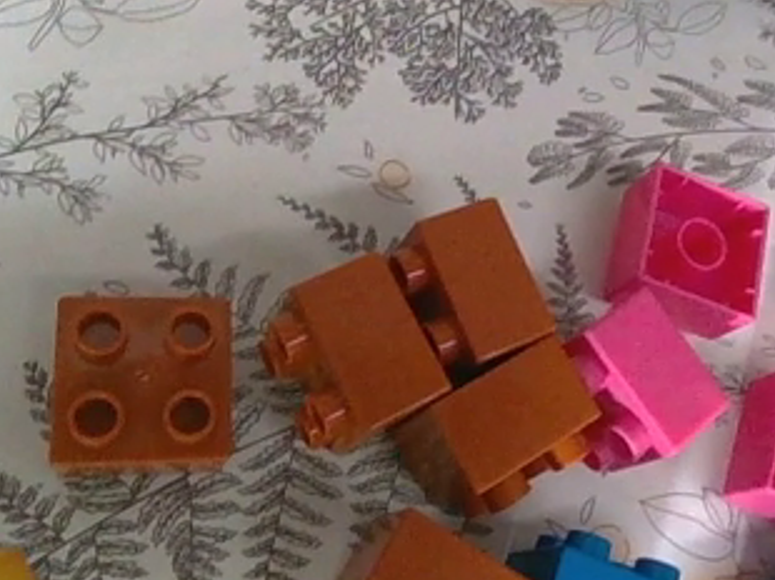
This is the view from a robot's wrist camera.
Moving the pink brick at x=691, y=238 the greatest distance sideways to touch a side border, which border, right or left, would it touch?
=> left
If the pink brick at x=691, y=238 and the orange-brown brick at x=141, y=383 exchange spots in this image, where does the pink brick at x=691, y=238 sit relative to the orange-brown brick at x=141, y=383, right or left?
=> left
